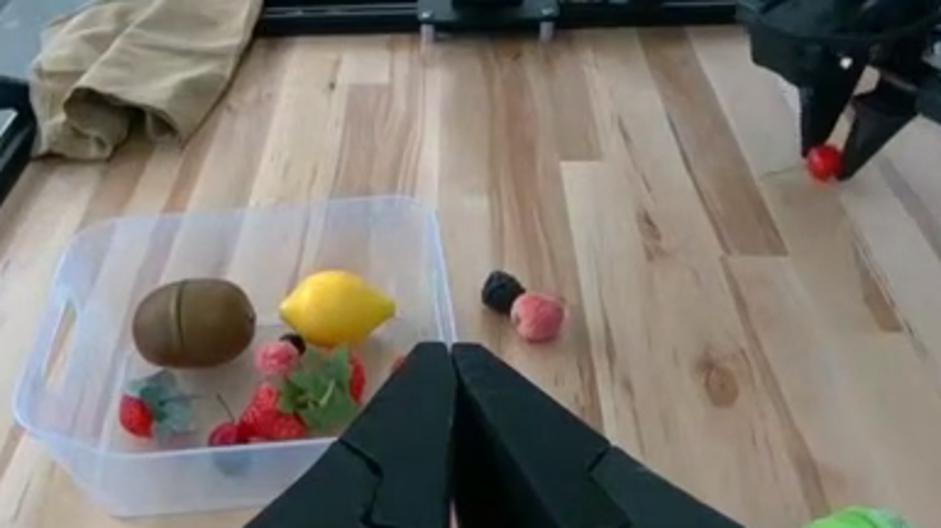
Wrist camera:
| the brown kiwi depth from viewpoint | 427 millimetres |
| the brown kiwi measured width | 66 millimetres |
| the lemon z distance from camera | 428 millimetres |
